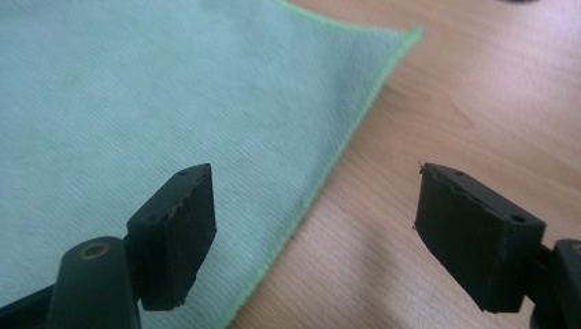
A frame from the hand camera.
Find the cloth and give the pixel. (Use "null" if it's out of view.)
137,88
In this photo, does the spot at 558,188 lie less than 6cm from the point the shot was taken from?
nope
